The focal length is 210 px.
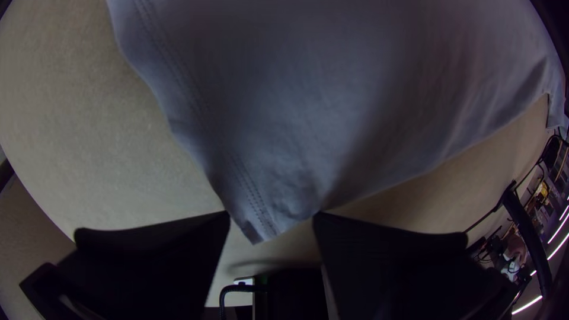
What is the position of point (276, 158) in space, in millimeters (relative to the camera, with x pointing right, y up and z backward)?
(2, 2, -87)

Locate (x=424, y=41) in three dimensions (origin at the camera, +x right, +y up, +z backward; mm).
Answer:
(64, 51, -56)

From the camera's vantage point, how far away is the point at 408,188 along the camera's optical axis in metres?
0.109

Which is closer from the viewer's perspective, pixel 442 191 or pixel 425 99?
pixel 425 99

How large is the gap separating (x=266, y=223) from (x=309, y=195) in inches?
1.12

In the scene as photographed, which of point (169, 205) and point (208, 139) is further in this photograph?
point (169, 205)

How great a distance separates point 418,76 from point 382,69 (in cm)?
2.0

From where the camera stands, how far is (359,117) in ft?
0.254

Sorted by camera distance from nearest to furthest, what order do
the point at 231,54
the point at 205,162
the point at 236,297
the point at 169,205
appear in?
the point at 231,54, the point at 205,162, the point at 169,205, the point at 236,297

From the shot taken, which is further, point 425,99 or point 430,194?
point 430,194

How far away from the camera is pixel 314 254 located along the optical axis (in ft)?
0.475

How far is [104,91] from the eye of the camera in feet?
0.219

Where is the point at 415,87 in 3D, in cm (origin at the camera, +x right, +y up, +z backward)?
(6.2, 3.3, -6.8)

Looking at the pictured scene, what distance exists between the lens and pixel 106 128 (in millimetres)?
78

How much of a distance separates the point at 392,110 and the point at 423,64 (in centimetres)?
2.7

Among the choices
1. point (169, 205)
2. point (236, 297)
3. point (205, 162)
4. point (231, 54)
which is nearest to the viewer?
point (231, 54)

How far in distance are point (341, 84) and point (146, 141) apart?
89 mm

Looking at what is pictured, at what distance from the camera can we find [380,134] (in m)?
0.082

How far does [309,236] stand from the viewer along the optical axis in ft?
0.426

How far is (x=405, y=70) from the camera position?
0.212 feet

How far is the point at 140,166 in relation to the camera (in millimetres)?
92

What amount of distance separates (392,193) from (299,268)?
10.1 cm

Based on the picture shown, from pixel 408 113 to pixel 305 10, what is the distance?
6.2 cm
